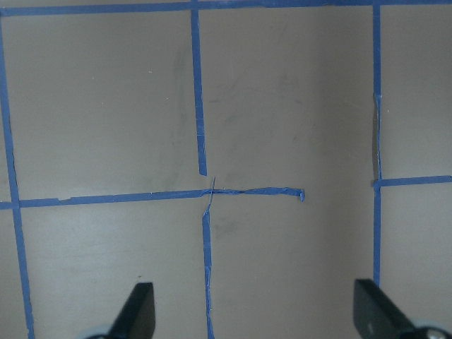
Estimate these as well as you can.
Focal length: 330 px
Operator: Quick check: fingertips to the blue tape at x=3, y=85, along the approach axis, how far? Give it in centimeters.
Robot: approx. 26.0 centimetres
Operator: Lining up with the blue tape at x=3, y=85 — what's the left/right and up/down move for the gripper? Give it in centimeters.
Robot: 29.4 centimetres left, 13.8 centimetres up
